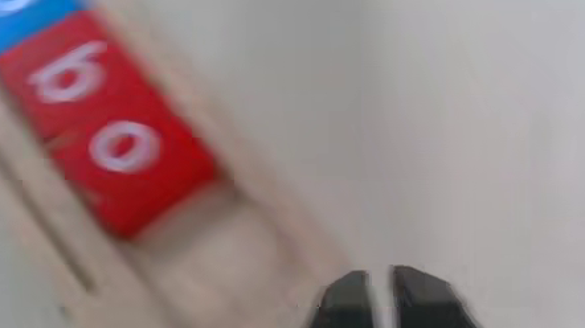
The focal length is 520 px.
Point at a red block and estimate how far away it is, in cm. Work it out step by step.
Pixel: (72, 70)
Edge pixels: (19, 102), (120, 47)
Apparent span = √((120 − 19)² + (102 − 47)²) = 115 px
Actual span ≈ 2.8 cm
Depth = focal length × actual span / apparent span = 520 × 2.8 / 115 = 12.7 cm
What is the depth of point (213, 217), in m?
0.13
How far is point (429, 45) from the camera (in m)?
0.16
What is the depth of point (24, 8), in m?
0.14
